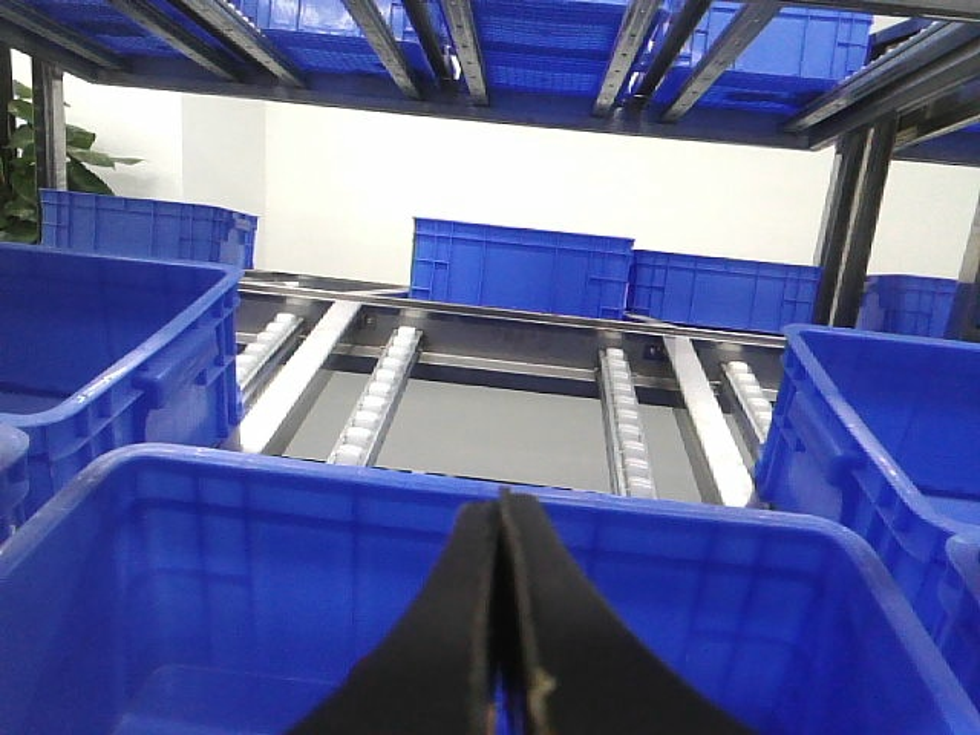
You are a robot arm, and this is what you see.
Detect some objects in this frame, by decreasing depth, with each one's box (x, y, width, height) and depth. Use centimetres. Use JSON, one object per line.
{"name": "blue plastic bin", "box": [41, 190, 216, 78], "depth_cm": 172.0}
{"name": "blue plastic bin", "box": [856, 274, 101, 63], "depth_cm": 169.7}
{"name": "blue plastic bin", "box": [628, 250, 193, 82], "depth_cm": 154.8}
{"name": "blue plastic bin", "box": [231, 0, 218, 78], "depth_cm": 145.8}
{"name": "blue plastic bin", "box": [472, 0, 154, 98], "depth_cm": 135.4}
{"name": "blue plastic bin", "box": [639, 0, 234, 112], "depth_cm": 135.0}
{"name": "blue plastic bin", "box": [410, 219, 222, 99], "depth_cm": 131.0}
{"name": "metal flow rack", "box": [0, 0, 980, 504], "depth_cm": 124.4}
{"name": "blue plastic bin", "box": [0, 243, 240, 275], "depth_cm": 74.5}
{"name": "blue plastic bin", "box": [756, 326, 224, 309], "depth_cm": 71.2}
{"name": "blue plastic bin", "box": [0, 446, 980, 289], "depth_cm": 45.3}
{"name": "blue plastic bin", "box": [0, 424, 29, 120], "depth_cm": 42.1}

